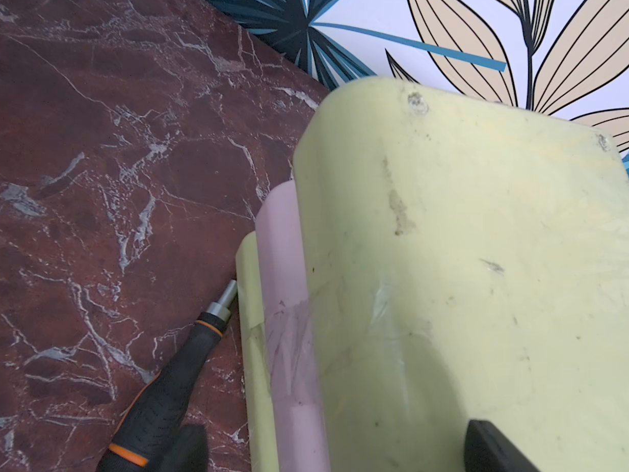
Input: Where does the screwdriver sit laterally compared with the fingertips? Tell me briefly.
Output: Probably 12 cm to the left.
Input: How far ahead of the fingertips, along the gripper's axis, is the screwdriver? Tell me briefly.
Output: 9 cm or so.
